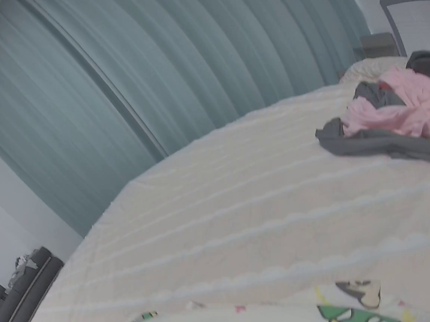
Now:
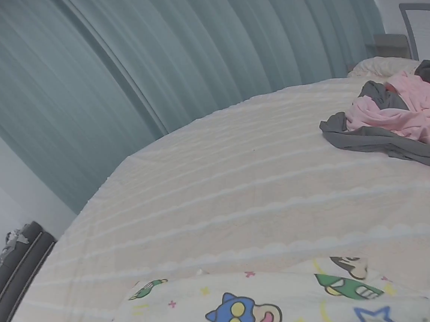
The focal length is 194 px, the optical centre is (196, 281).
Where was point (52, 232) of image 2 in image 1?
[60, 257]
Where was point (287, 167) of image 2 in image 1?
[284, 181]
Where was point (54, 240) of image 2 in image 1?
[63, 264]
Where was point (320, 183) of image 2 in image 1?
[319, 195]
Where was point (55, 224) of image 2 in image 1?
[63, 249]
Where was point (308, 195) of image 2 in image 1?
[307, 209]
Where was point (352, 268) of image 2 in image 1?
[362, 295]
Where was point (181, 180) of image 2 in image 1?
[179, 203]
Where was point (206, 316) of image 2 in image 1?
out of view
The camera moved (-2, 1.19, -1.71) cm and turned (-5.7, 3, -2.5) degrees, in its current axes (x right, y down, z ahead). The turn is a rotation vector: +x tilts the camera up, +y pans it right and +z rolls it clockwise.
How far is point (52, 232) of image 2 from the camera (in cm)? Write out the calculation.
Match in image 1: (60, 257)
Lens distortion: too large to triangulate
Estimated depth ≈ 190.8 cm
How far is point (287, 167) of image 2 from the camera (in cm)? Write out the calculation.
Match in image 1: (284, 181)
Lens distortion: too large to triangulate
Estimated depth ≈ 28.0 cm
